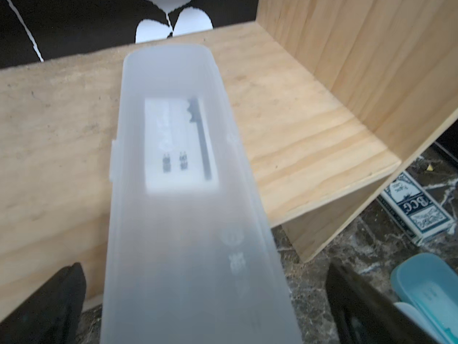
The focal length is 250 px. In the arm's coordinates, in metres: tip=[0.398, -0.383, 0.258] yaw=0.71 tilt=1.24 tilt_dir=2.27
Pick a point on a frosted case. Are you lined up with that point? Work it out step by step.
Frosted case: pixel (179, 190)
Spot straight below the gripper: (207, 293)
Error right in the image: about -0.015 m
Error up in the image: about 0.045 m
Image right, in the arm's axes = (cos(yaw), sin(yaw)) = (cos(0.71), sin(0.71)) = (0.758, 0.652)
Image up, in the arm's axes = (-sin(yaw), cos(yaw)) = (-0.652, 0.758)
Move = error right * image right + error up * image up = -0.015 * (0.758, 0.652) + 0.045 * (-0.652, 0.758) = (-0.041, 0.024) m
Target = tip + move = (0.398, -0.383) + (-0.041, 0.024) = (0.357, -0.359) m
Length of the move = sqrt((-0.041)^2 + 0.024^2) = 0.048 m
Lined up (within 0.02 m)? 0.048 >= 0.02, so no
